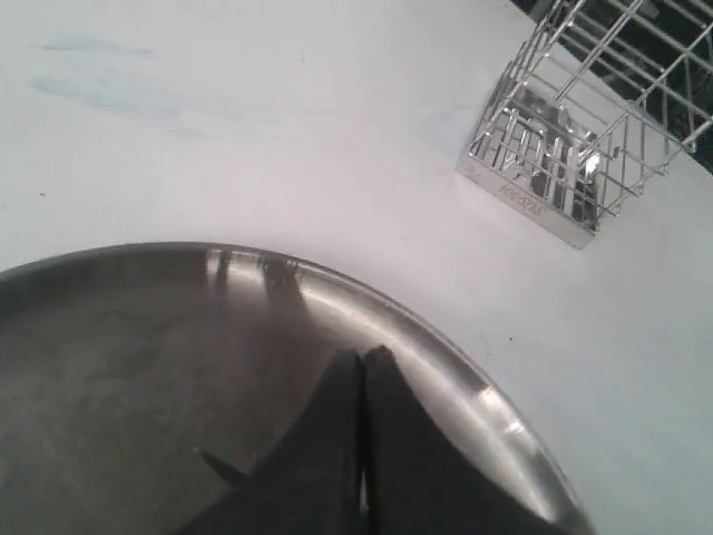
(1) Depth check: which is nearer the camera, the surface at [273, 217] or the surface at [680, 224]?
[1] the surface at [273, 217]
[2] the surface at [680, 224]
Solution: [1]
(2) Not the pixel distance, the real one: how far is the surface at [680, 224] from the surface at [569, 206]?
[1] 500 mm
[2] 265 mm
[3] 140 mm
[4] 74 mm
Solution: [3]
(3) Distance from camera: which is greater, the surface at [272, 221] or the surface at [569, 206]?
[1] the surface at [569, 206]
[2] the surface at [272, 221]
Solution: [1]
